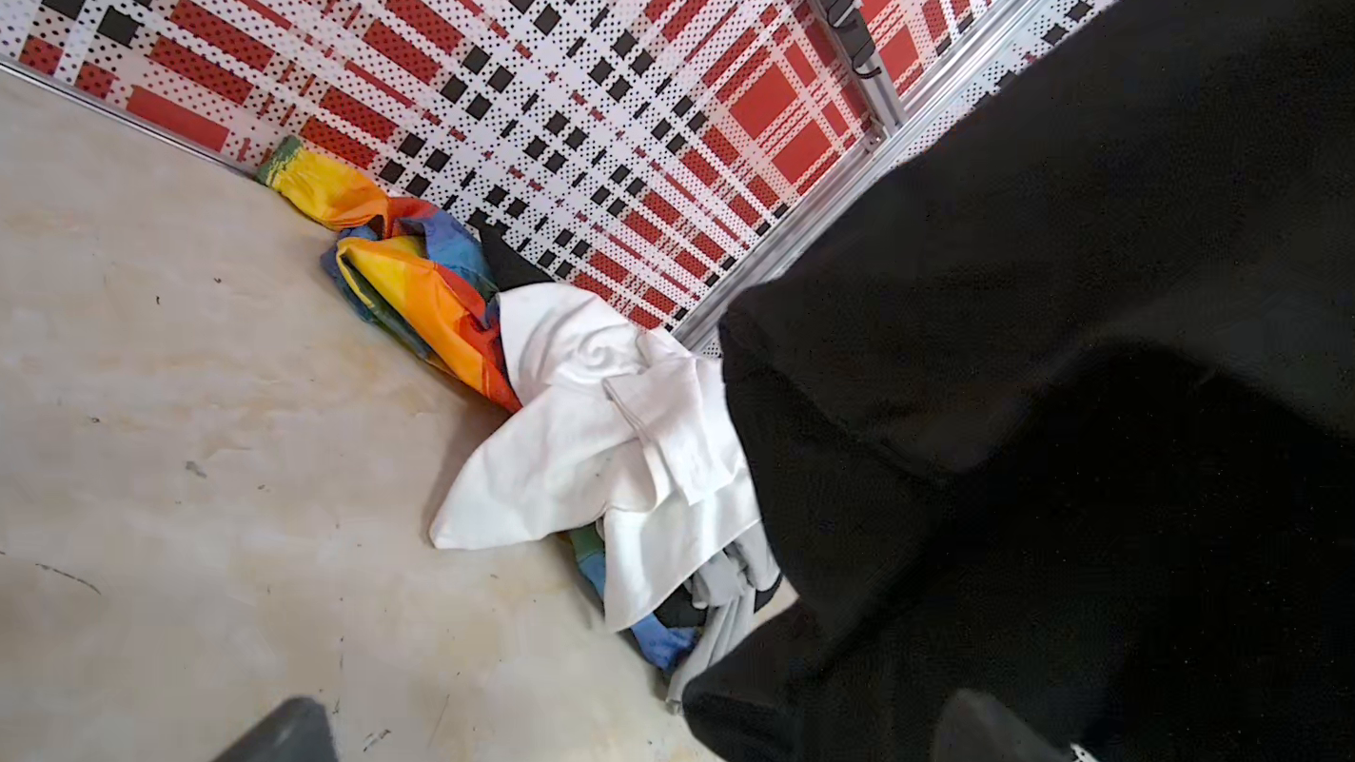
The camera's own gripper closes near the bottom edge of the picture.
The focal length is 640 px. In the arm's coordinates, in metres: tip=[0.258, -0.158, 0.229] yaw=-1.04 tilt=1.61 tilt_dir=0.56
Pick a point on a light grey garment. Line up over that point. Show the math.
Light grey garment: at (738, 571)
Where the gripper would land: below the picture
Gap right in the picture ≈ 0.204 m
Gap up in the picture ≈ 0.296 m
Picture right, in the arm's axes = (cos(yaw), sin(yaw)) = (cos(-1.04), sin(-1.04)) = (0.506, -0.862)
Picture up, in the arm's axes = (-sin(yaw), cos(yaw)) = (0.862, 0.506)
Move = gap right × picture right + gap up × picture up = 0.204 × (0.506, -0.862) + 0.296 × (0.862, 0.506) = (0.358, -0.026) m
Goal = tip + move = (0.258, -0.158) + (0.358, -0.026) = (0.616, -0.184) m
Length of the move = √(0.358² + (-0.026)²) = 0.359 m
Lined up already (within 0.02 m)? 0.359 ≥ 0.02, so no
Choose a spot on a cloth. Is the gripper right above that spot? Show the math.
Cloth: at (408, 269)
Where the gripper would land: below the picture
Gap right in the picture ≈ -0.093 m
Gap up in the picture ≈ 0.395 m
Picture right, in the arm's axes = (cos(yaw), sin(yaw)) = (cos(-1.04), sin(-1.04)) = (0.506, -0.862)
Picture up, in the arm's axes = (-sin(yaw), cos(yaw)) = (0.862, 0.506)
Move = gap right × picture right + gap up × picture up = -0.093 × (0.506, -0.862) + 0.395 × (0.862, 0.506) = (0.293, 0.280) m
Goal = tip + move = (0.258, -0.158) + (0.293, 0.280) = (0.551, 0.122) m
Length of the move = √(0.293² + 0.280²) = 0.405 m
Lined up (within 0.02 m)? 0.405 ≥ 0.02, so no
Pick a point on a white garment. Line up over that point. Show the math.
White garment: at (618, 443)
Where the gripper would land: below the picture
Gap right in the picture ≈ 0.094 m
Gap up in the picture ≈ 0.345 m
Picture right, in the arm's axes = (cos(yaw), sin(yaw)) = (cos(-1.04), sin(-1.04)) = (0.506, -0.862)
Picture up, in the arm's axes = (-sin(yaw), cos(yaw)) = (0.862, 0.506)
Move = gap right × picture right + gap up × picture up = 0.094 × (0.506, -0.862) + 0.345 × (0.862, 0.506) = (0.345, 0.094) m
Goal = tip + move = (0.258, -0.158) + (0.345, 0.094) = (0.603, -0.064) m
Length of the move = √(0.345² + 0.094²) = 0.358 m
Lined up already (within 0.02 m)? 0.358 ≥ 0.02, so no
